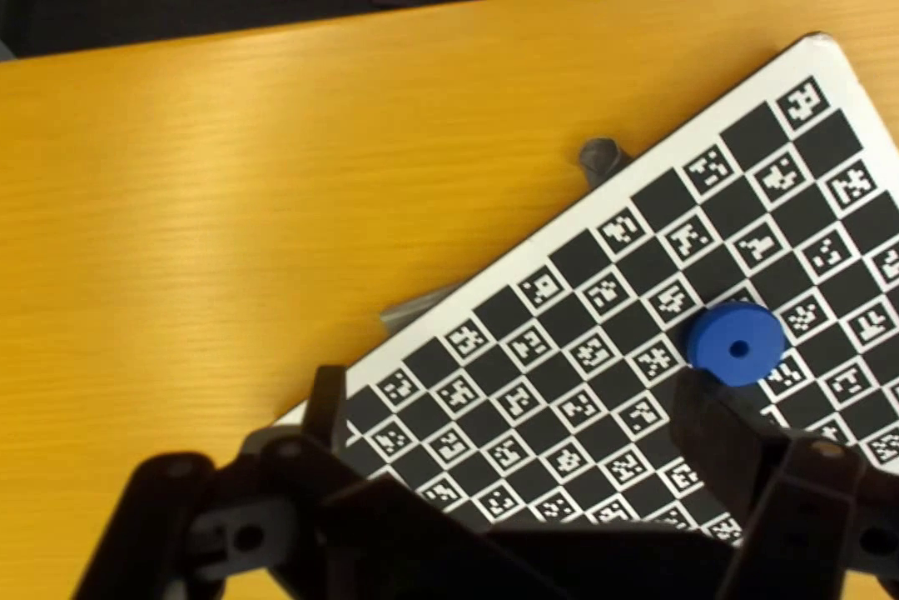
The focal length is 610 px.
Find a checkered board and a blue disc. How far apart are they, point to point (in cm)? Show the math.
Checkered board: at (765, 211), depth ≈ 25.0 cm
Blue disc: at (736, 340), depth ≈ 25.7 cm
Gap across the image ≈ 5.4 cm
Depth gap = 25.7 − 25.0 = 0.7 cm
Distance = √(gap across the image² + depth gap²) = √(5.4² + 0.7²) = 5.4 cm
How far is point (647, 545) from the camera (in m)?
0.092
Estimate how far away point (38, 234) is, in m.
0.308
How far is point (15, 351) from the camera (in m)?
0.328
